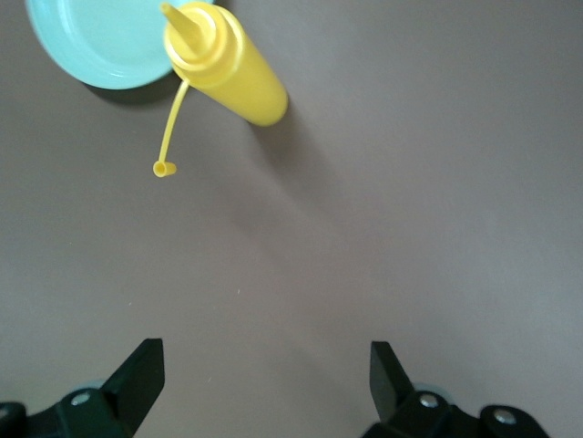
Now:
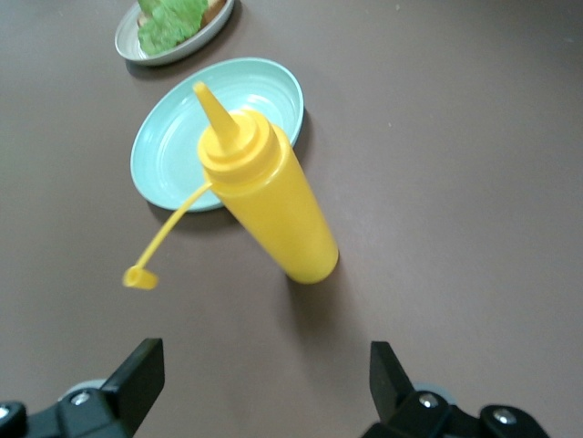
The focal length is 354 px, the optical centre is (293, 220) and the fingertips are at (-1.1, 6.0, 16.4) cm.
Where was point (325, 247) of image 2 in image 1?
[278, 95]
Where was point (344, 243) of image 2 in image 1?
[289, 82]
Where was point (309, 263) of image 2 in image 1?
[269, 111]
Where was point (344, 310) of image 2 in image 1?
[303, 139]
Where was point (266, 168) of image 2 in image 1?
[231, 56]
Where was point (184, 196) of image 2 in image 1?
[123, 70]
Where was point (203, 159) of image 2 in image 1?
[178, 61]
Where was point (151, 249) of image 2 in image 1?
[165, 146]
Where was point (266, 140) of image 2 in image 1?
[226, 34]
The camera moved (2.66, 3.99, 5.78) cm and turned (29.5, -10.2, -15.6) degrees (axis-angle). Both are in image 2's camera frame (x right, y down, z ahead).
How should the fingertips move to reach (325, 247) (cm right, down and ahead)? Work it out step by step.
Match in image 1: (278, 95)
Lens distortion: small
Without the rotation = (278, 95) rotated by (-29.5, 10.2, 15.6) degrees = (350, 290)
Shift in y = 290 − 247 = 43 px
Pixels from centre = 290 − 220 = 70 px
Depth = (focal length × move down − pixels from centre × move ahead) ÷ shift = (354 × 3.99 − 70 × 5.78) ÷ 43 = (1412.46 − 404.6) ÷ 43 = 1007.86 ÷ 43 = 23.4 cm
Right of the camera = (x − centre x) × depth ÷ focal length = (325 − 293) × 23.4 ÷ 354 = 2.1 cm
Down from the camera = (y − centre y) × depth ÷ focal length = (247 − 220) × 23.4 ÷ 354 = 1.8 cm
Offset = (right, down, depth) − fingertips = (2.1, 1.8, 23.4) − (-1.1, 6.0, 16.4) = (3.2, -4.2, 7.0) cm
Would closing now pinch that exact spot? no
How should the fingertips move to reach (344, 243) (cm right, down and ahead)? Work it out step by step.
Match in image 1: (289, 82)
Lens distortion: small
Without the rotation = (289, 82) rotated by (-29.5, 10.2, 15.6) degrees = (363, 281)
Shift in y = 281 − 243 = 38 px
Pixels from centre = 281 − 220 = 61 px
Depth = (focal length × move down − pixels from centre × move ahead) ÷ shift = (354 × 3.99 − 61 × 5.78) ÷ 38 = (1412.46 − 352.58) ÷ 38 = 1059.88 ÷ 38 = 27.9 cm
Right of the camera = (x − centre x) × depth ÷ focal length = (344 − 293) × 27.9 ÷ 354 = 4.0 cm
Down from the camera = (y − centre y) × depth ÷ focal length = (243 − 220) × 27.9 ÷ 354 = 1.8 cm
Offset = (right, down, depth) − fingertips = (4.0, 1.8, 27.9) − (-1.1, 6.0, 16.4) = (5.1, -4.2, 11.5) cm
Would closing now pinch that exact spot? no
